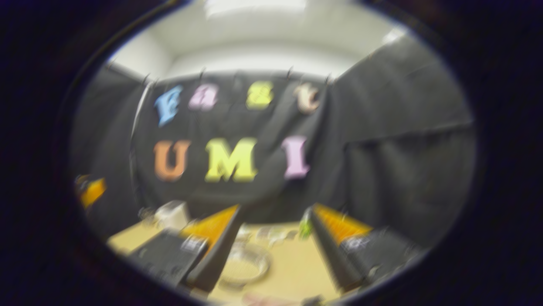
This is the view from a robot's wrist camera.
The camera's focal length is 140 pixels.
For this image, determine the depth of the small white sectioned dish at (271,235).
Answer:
The camera is 659 millimetres from the small white sectioned dish at (271,235).
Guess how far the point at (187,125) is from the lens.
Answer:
That's 904 millimetres.
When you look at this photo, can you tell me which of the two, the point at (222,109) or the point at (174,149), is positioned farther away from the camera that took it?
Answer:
It's the point at (222,109).
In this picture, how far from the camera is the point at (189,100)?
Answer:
918 millimetres or so.
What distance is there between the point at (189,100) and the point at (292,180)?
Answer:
About 1137 millimetres.
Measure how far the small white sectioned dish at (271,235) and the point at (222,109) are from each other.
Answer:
approx 1083 millimetres
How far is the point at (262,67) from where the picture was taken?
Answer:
The depth is 1148 millimetres.
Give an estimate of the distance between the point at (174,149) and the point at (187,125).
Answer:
~236 millimetres
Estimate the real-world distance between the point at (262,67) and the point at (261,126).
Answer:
Around 800 millimetres, point to point.
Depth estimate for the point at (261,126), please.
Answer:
Around 1030 millimetres.
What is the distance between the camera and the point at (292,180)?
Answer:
Estimated at 987 millimetres.
